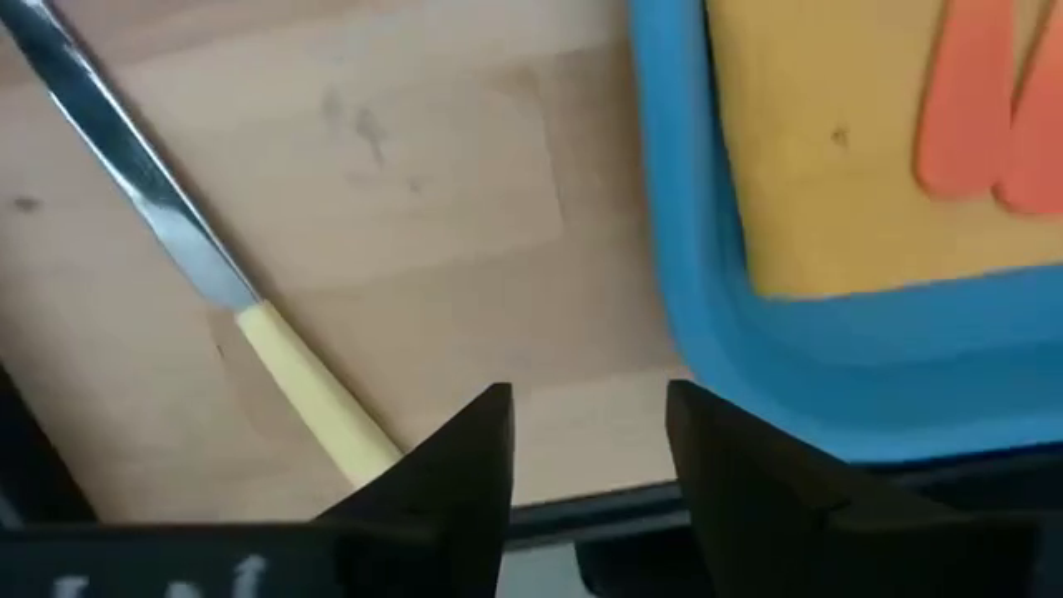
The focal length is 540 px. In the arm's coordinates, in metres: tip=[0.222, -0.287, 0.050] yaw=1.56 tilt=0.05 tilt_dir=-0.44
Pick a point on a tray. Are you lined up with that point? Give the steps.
Tray: at (909, 374)
Where the gripper would land: (572, 283)
Gap right in the image ≈ 0.114 m
Gap up in the image ≈ -0.033 m
Image right, in the arm's axes = (cos(yaw), sin(yaw)) = (cos(1.56), sin(1.56)) = (0.011, 1.000)
Image up, in the arm's axes = (-sin(yaw), cos(yaw)) = (-1.000, 0.011)
Move = gap right * image right + gap up * image up = 0.114 * (0.011, 1.000) + (-0.033) * (-1.000, 0.011) = (0.034, 0.114) m
Goal = tip + move = (0.222, -0.287) + (0.034, 0.114) = (0.256, -0.173) m
Distance to move = sqrt(0.034^2 + 0.114^2) = 0.119 m
Lined up (within 0.02 m)? 0.119 >= 0.02, so no
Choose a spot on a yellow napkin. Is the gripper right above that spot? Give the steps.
Yellow napkin: at (821, 58)
Where the gripper would land: (572, 283)
Gap right in the image ≈ 0.062 m
Gap up in the image ≈ 0.065 m
Image right, in the arm's axes = (cos(yaw), sin(yaw)) = (cos(1.56), sin(1.56)) = (0.011, 1.000)
Image up, in the arm's axes = (-sin(yaw), cos(yaw)) = (-1.000, 0.011)
Move = gap right * image right + gap up * image up = 0.062 * (0.011, 1.000) + 0.065 * (-1.000, 0.011) = (-0.064, 0.063) m
Goal = tip + move = (0.222, -0.287) + (-0.064, 0.063) = (0.158, -0.224) m
Distance to move = sqrt((-0.064)^2 + 0.063^2) = 0.090 m
Lined up (within 0.02 m)? 0.090 >= 0.02, so no
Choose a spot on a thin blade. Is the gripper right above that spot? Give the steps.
Thin blade: at (53, 52)
Where the gripper would land: (572, 283)
Gap right in the image ≈ -0.148 m
Gap up in the image ≈ 0.068 m
Image right, in the arm's axes = (cos(yaw), sin(yaw)) = (cos(1.56), sin(1.56)) = (0.011, 1.000)
Image up, in the arm's axes = (-sin(yaw), cos(yaw)) = (-1.000, 0.011)
Move = gap right * image right + gap up * image up = -0.148 * (0.011, 1.000) + 0.068 * (-1.000, 0.011) = (-0.070, -0.147) m
Goal = tip + move = (0.222, -0.287) + (-0.070, -0.147) = (0.152, -0.434) m
Distance to move = sqrt((-0.070)^2 + (-0.147)^2) = 0.163 m
Lined up (within 0.02 m)? 0.163 >= 0.02, so no
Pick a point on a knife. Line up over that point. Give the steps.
Knife: at (356, 442)
Where the gripper would land: (572, 283)
Gap right in the image ≈ -0.077 m
Gap up in the image ≈ -0.062 m
Image right, in the arm's axes = (cos(yaw), sin(yaw)) = (cos(1.56), sin(1.56)) = (0.011, 1.000)
Image up, in the arm's axes = (-sin(yaw), cos(yaw)) = (-1.000, 0.011)
Move = gap right * image right + gap up * image up = -0.077 * (0.011, 1.000) + (-0.062) * (-1.000, 0.011) = (0.061, -0.078) m
Goal = tip + move = (0.222, -0.287) + (0.061, -0.078) = (0.283, -0.365) m
Distance to move = sqrt(0.061^2 + (-0.078)^2) = 0.099 m
Lined up already (within 0.02 m)? 0.099 >= 0.02, so no
